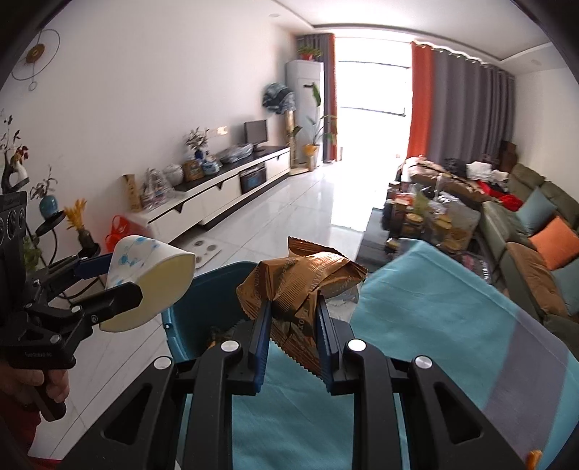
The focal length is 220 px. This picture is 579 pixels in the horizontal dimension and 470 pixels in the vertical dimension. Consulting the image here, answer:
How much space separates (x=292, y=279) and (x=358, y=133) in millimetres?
3883

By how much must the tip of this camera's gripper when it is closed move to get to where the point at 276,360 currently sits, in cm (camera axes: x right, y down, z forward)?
(-1.5, 6.9, 6.6)

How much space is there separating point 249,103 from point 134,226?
1.94 metres

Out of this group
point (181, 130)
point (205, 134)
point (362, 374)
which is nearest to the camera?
point (362, 374)

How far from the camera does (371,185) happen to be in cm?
267.4

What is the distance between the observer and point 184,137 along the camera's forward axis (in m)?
1.60

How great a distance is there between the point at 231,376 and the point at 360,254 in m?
0.85

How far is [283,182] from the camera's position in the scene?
8.879ft

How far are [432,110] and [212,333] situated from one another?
3.66m

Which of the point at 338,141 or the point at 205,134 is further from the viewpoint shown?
the point at 338,141

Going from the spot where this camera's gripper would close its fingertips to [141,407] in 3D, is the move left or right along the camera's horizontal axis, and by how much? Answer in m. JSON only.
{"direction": "left", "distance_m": 0.049}

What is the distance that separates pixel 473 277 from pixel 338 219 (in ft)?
5.60

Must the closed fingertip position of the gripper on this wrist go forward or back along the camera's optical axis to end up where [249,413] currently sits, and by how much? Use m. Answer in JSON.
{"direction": "forward", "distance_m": 0.021}

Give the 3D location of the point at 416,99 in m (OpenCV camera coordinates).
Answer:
(1.830, -2.210, 2.300)

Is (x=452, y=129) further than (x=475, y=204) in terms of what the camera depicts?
Yes

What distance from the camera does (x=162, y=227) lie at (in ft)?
4.36

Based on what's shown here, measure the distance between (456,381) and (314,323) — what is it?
19.7 cm

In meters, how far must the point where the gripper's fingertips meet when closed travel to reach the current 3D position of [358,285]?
0.05

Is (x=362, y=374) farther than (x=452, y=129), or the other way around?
(x=452, y=129)

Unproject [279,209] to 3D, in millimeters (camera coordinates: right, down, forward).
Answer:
(-117, -388, 2080)

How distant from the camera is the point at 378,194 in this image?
2426 mm

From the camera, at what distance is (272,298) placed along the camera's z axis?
120mm

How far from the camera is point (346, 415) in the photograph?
14.8 centimetres

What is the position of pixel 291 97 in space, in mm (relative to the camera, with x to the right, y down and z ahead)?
(-1, -2045, 2456)

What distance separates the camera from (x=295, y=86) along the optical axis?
8.280ft

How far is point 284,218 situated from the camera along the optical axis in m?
1.95

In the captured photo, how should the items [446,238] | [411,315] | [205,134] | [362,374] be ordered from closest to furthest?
[362,374], [411,315], [446,238], [205,134]
